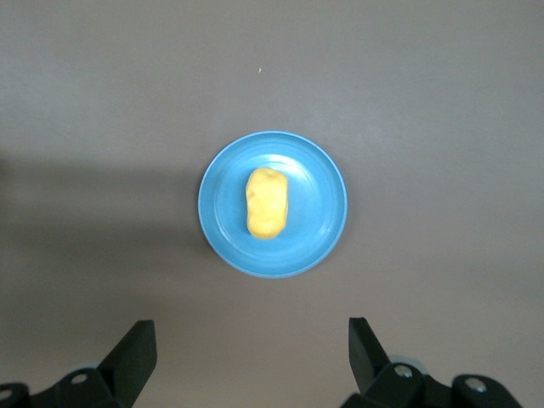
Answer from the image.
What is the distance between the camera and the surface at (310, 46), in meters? That's 0.424 m.
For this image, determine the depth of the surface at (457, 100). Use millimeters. Depth: 433 mm.
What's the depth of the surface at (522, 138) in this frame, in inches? 17.3 in or so.
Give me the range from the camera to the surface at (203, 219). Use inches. I'd estimate 17.4 in.
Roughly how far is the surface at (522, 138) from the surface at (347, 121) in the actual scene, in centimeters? I'd say 23.9 cm.
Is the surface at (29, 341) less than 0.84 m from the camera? Yes.
